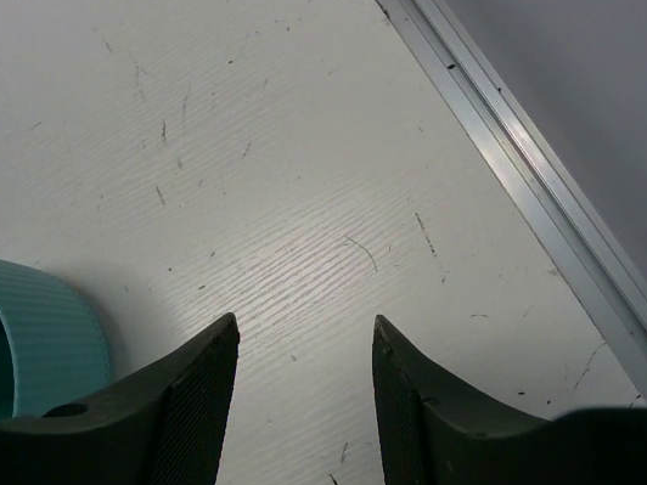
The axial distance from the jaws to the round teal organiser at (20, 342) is 1.1 inches.
